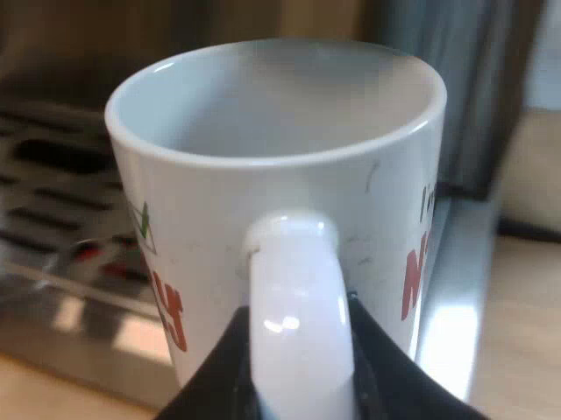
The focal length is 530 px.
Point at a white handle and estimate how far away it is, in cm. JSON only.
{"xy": [302, 365], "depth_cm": 8.0}
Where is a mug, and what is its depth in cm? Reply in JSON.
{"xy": [279, 223], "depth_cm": 10.1}
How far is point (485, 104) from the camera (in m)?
0.232
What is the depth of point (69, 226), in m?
0.245
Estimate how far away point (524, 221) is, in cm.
31.4
